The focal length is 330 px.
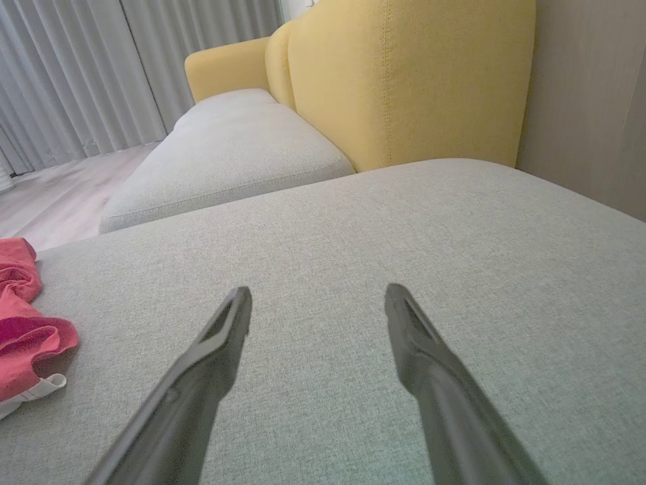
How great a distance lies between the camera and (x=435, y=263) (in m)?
0.275

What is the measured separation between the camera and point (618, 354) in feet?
0.617

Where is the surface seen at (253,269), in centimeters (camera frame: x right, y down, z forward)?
(-6.3, 2.4, 29.7)

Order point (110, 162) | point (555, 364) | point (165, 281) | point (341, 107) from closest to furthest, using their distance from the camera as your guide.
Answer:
point (555, 364), point (165, 281), point (341, 107), point (110, 162)

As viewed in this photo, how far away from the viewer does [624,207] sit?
56.5cm

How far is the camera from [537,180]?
0.420m

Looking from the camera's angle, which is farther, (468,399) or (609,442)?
(609,442)

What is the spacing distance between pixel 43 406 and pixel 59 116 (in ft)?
13.781

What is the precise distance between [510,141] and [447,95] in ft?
0.604

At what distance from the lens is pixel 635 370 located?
0.179m

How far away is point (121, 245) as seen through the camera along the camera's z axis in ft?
1.262

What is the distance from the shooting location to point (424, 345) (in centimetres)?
8.2

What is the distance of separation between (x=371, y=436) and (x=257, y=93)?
2.302 metres

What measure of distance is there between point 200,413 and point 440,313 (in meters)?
0.193

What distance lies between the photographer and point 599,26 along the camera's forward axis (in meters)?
0.504

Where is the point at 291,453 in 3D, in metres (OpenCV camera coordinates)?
(-0.016, 0.110, 0.164)

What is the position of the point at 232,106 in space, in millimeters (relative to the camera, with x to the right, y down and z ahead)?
(-448, -668, 1678)

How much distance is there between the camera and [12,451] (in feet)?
0.573

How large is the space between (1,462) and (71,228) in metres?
1.842

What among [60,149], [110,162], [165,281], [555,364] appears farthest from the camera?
[60,149]

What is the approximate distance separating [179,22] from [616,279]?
402.5 centimetres

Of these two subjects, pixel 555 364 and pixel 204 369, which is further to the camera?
pixel 555 364

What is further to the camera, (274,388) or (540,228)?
(540,228)
